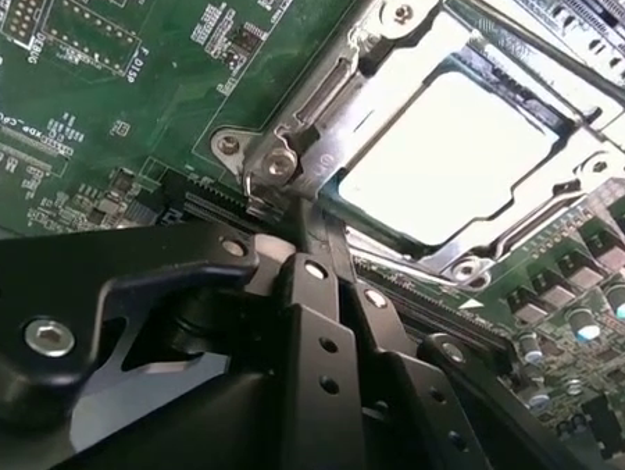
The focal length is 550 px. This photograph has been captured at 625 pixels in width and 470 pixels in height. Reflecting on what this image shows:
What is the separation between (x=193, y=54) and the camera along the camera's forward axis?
13.0 cm

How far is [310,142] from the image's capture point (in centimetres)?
14.1

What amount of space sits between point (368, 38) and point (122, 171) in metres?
0.07

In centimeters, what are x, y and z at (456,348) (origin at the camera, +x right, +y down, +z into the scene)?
(3.1, 2.5, 12.3)

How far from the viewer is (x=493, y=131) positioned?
0.455 ft

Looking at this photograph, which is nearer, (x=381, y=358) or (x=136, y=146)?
(x=381, y=358)

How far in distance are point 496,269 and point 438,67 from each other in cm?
8.1

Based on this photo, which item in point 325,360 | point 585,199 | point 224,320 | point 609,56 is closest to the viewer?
point 325,360

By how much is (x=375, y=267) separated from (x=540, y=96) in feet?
0.23

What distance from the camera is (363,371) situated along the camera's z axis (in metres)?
0.11

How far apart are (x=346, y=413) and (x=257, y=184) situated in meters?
0.09

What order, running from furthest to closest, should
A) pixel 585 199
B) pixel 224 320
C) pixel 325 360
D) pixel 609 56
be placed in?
pixel 585 199, pixel 609 56, pixel 224 320, pixel 325 360

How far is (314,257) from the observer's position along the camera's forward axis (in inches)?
4.89

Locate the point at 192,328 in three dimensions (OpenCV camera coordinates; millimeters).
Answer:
(-23, 18, 104)

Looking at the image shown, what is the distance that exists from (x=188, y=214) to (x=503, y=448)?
10.0 cm

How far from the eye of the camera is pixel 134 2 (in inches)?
4.75

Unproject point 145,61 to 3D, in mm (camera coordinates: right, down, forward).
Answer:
(-40, -41, 130)

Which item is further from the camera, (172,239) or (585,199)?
(585,199)

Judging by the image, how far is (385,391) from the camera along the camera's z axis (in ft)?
0.32

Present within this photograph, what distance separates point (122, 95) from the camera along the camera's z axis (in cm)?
13.5

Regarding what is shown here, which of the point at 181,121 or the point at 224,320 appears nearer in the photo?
the point at 224,320

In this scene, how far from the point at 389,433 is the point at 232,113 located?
8.8cm

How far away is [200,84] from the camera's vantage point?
0.14 metres
